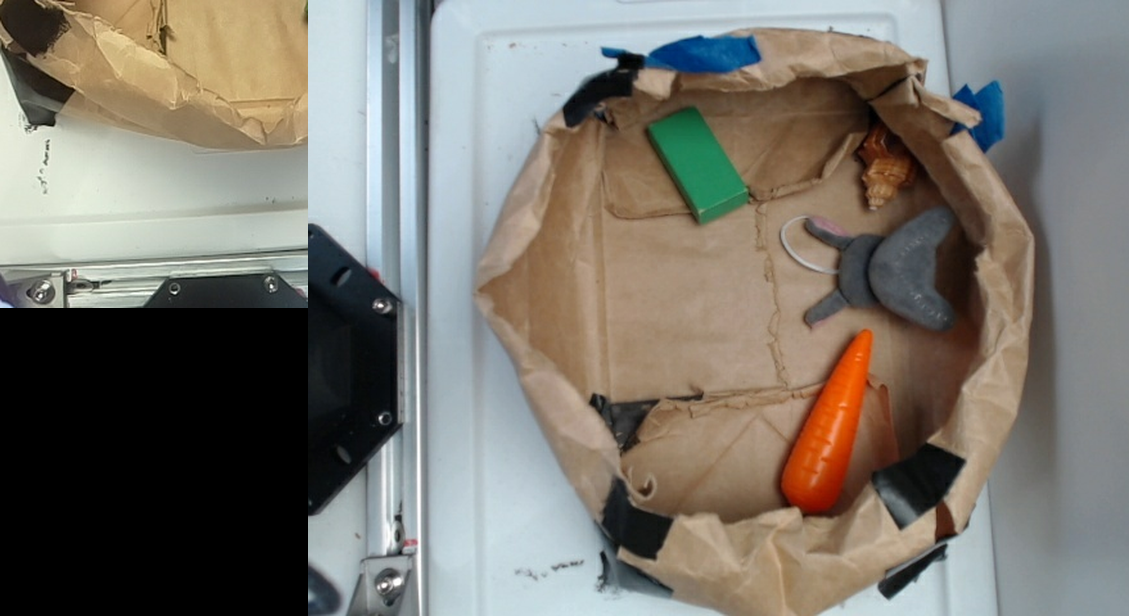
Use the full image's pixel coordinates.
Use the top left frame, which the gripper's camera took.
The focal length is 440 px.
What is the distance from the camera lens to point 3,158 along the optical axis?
0.298 m

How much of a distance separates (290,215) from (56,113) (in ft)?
0.552

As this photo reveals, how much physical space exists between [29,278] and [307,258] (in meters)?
0.182

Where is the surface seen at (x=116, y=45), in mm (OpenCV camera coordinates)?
(-15, -42, 169)

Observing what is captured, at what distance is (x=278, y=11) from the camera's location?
0.940 feet

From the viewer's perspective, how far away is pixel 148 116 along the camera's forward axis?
0.182 m

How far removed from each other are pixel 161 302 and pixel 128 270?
31 millimetres

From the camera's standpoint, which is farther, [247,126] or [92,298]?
[92,298]

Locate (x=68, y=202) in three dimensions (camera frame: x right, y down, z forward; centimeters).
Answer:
(-5.8, 3.2, 29.3)

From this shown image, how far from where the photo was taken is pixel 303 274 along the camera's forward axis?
27.9 centimetres

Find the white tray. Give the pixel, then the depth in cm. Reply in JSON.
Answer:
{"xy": [227, 198], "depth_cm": 28.5}

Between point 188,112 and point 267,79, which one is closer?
point 188,112

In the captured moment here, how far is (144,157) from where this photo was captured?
291 mm

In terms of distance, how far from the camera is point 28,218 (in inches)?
11.60

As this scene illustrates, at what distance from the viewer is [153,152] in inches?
11.44

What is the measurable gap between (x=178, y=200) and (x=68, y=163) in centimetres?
7.8

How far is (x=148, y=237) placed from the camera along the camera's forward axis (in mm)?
288
